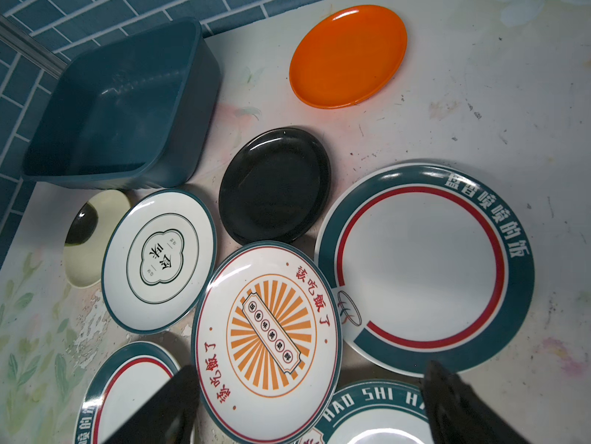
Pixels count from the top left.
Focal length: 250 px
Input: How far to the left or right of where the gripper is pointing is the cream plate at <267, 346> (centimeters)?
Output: 4 to the left
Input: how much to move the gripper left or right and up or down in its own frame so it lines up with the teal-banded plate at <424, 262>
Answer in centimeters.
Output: 11 to the right and 4 down
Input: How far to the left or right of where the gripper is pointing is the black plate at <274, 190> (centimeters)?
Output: 4 to the left
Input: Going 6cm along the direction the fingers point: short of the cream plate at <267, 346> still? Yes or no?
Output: Yes.
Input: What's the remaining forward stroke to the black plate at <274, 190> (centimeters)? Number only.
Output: 24
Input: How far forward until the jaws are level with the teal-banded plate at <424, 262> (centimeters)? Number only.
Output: 14
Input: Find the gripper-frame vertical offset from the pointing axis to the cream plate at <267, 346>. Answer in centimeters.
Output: 13 down
